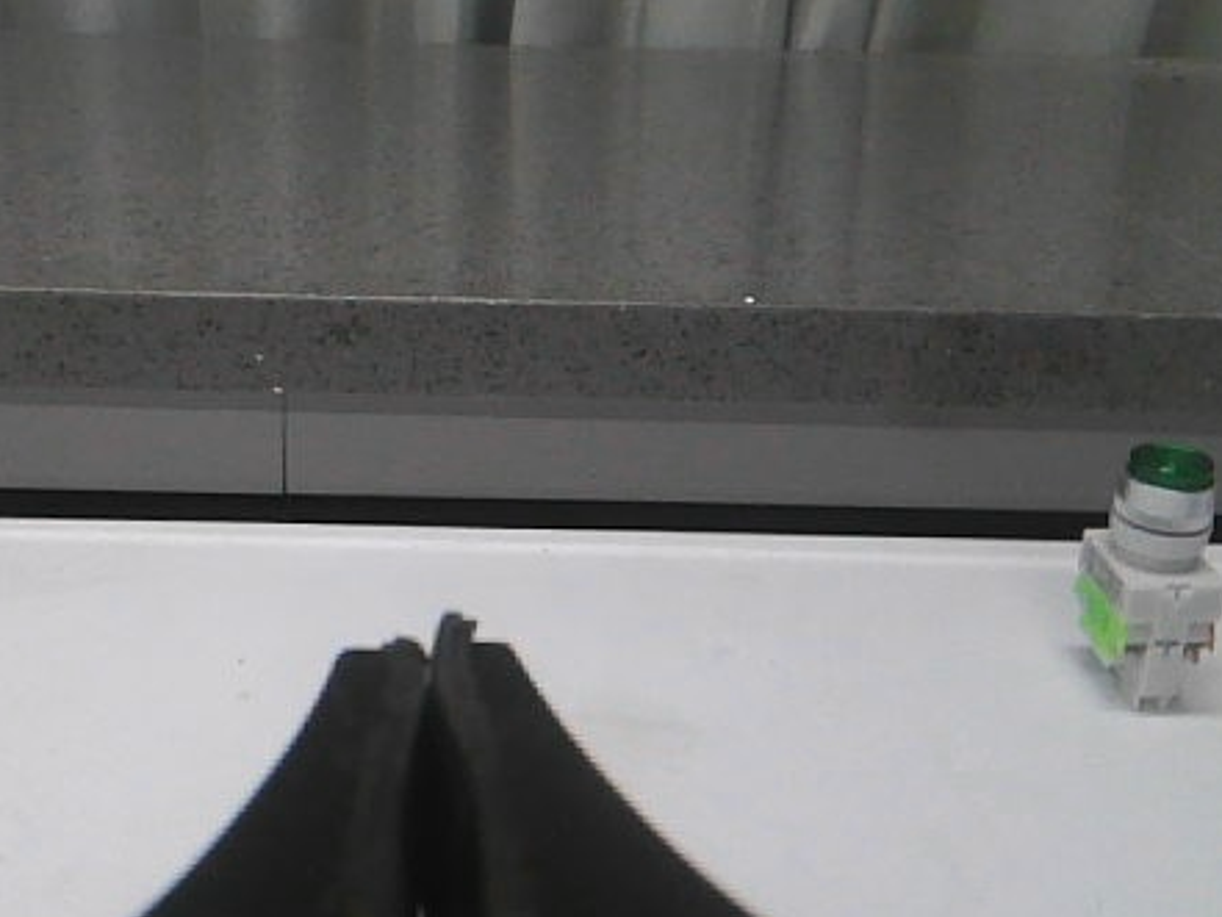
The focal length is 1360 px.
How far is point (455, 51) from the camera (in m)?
1.028
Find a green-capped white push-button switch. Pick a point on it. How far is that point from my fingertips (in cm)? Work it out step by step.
Where the fingertips would meet: pixel (415, 815), depth ≈ 11.6 cm
Green-capped white push-button switch: pixel (1156, 613), depth ≈ 42.1 cm
Ahead = object depth − fingertip depth = 42.1 − 11.6 = 30.5 cm
Right of the fingertips ≈ 22.5 cm
Down from the fingertips ≈ 2.4 cm
Distance = √(ahead² + right² + down²) = √(30.5² + 22.5² + 2.4²) = 38.0 cm
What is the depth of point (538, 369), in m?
0.505
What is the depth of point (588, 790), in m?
0.087
